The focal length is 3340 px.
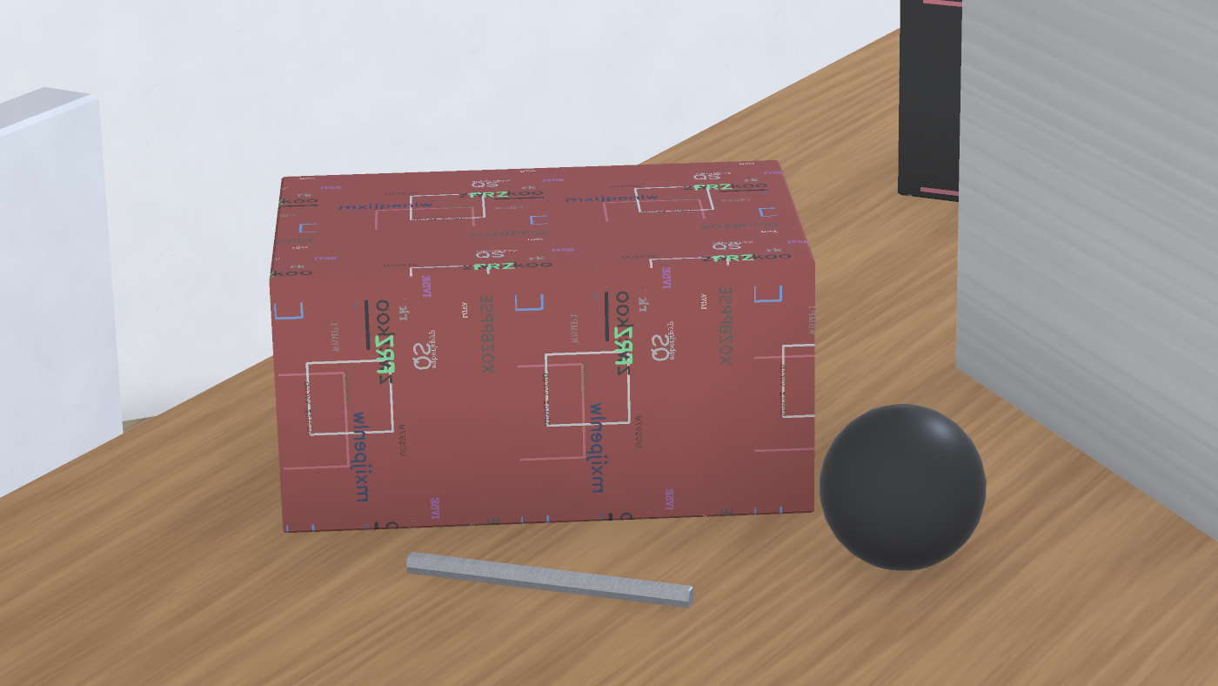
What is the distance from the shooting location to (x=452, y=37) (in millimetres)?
3363

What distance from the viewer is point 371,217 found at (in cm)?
85.0

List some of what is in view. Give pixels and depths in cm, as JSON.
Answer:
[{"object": "ball", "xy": [902, 487], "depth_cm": 77.9}]

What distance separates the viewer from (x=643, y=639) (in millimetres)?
768

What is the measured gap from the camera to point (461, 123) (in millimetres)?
3396

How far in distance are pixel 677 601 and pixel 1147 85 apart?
17.1 cm

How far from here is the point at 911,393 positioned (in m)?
0.914

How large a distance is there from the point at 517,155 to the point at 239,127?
300 millimetres

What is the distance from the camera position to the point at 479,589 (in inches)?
31.34

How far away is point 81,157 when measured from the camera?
253.5cm

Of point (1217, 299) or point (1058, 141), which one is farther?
point (1058, 141)

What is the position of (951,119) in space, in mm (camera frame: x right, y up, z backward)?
(109, 71, -1065)

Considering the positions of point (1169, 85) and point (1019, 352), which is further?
point (1019, 352)

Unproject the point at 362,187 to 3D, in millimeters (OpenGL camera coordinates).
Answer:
(-65, 41, -874)

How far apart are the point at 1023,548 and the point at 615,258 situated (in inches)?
4.79

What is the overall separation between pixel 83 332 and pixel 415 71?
2.811 feet

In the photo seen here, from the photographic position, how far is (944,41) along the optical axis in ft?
3.471

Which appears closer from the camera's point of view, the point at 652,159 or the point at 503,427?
the point at 503,427
